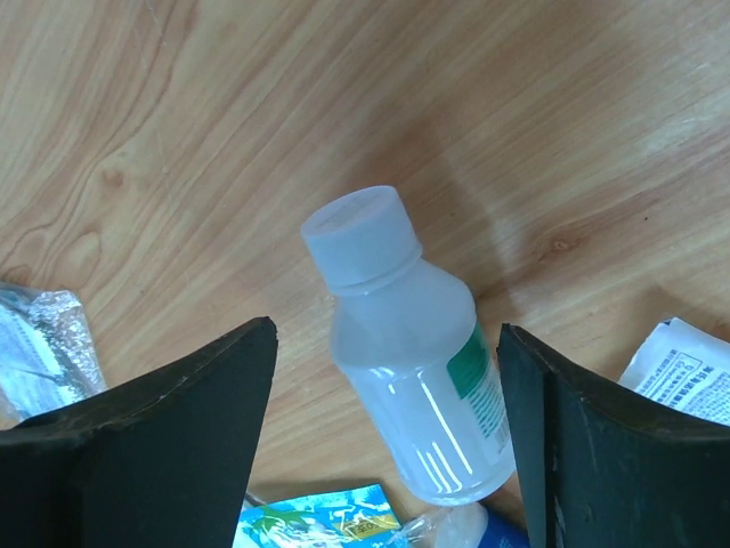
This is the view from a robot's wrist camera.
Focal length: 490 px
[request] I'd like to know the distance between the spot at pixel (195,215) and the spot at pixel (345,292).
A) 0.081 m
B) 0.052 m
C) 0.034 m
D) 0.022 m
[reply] A
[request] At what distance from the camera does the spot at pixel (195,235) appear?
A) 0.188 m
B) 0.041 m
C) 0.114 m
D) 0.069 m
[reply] A
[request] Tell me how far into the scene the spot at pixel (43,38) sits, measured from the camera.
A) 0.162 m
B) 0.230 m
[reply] A
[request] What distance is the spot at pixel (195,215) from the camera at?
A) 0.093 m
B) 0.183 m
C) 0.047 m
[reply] B
